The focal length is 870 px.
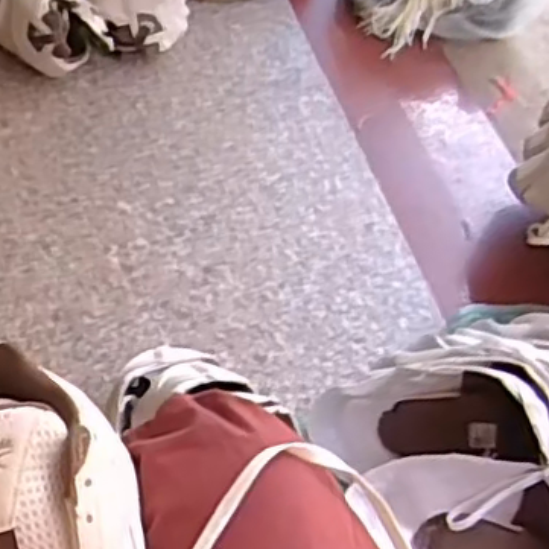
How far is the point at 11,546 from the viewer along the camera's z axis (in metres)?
0.35

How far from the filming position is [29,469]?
1.205ft

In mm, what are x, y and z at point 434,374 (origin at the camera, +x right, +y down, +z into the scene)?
(157, 100, 871)

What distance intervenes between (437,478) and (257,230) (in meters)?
0.43

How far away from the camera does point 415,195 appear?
1.28 meters

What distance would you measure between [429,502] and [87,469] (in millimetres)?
528

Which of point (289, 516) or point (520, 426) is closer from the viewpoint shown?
point (289, 516)

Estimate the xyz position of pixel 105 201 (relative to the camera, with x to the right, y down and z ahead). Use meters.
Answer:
(-0.221, -0.096, 1.126)

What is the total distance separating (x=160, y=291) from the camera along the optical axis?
104.0 cm

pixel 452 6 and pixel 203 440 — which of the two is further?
pixel 452 6

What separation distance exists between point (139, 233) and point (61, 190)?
126 millimetres

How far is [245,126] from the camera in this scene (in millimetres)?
1262

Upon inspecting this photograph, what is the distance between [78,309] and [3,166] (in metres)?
0.26

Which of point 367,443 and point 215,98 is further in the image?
point 215,98

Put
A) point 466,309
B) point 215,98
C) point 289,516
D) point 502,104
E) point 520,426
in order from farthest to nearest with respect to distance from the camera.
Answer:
point 502,104
point 215,98
point 466,309
point 520,426
point 289,516

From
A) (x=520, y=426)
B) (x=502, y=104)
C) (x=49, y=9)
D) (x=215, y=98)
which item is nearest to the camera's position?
(x=520, y=426)

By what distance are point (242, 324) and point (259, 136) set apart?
0.34m

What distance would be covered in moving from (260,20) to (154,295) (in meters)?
0.60

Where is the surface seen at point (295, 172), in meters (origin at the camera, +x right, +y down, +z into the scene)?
(0.029, -0.142, 1.225)

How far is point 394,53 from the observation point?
1.42 m

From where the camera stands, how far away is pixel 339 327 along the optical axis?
1053 mm

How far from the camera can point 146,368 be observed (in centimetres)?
84.1

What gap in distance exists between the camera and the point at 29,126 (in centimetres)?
119.3
